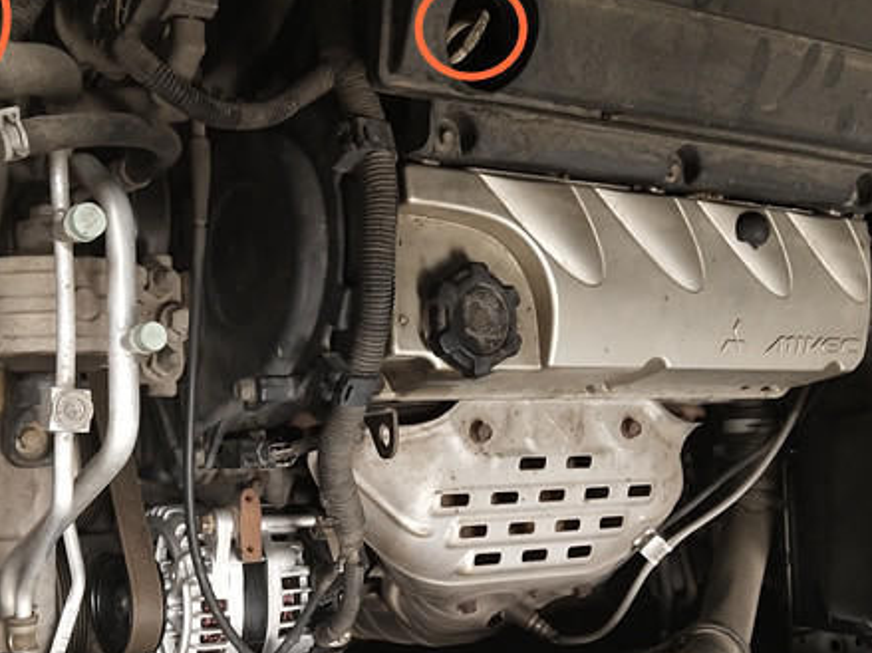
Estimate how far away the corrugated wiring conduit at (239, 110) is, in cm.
71.6
